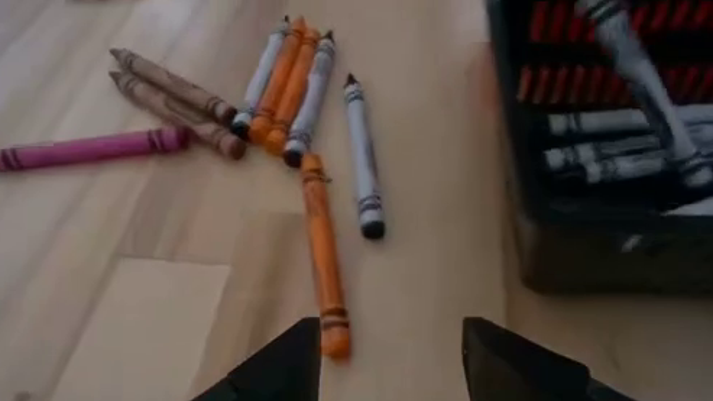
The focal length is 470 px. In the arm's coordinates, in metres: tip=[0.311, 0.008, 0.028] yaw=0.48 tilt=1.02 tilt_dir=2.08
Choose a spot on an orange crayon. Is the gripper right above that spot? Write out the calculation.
Orange crayon: at (323, 256)
Spot straight below the gripper: (398, 397)
Gap right in the image ≈ -0.023 m
Gap up in the image ≈ 0.046 m
Image right, in the arm's axes = (cos(yaw), sin(yaw)) = (cos(0.48), sin(0.48)) = (0.887, 0.462)
Image up, in the arm's axes = (-sin(yaw), cos(yaw)) = (-0.462, 0.887)
Move = gap right * image right + gap up * image up = -0.023 * (0.887, 0.462) + 0.046 * (-0.462, 0.887) = (-0.042, 0.030) m
Target = tip + move = (0.311, 0.008) + (-0.042, 0.030) = (0.269, 0.038) m
Length of the move = sqrt((-0.042)^2 + 0.030^2) = 0.052 m
Lined up (within 0.02 m)? 0.052 >= 0.02, so no
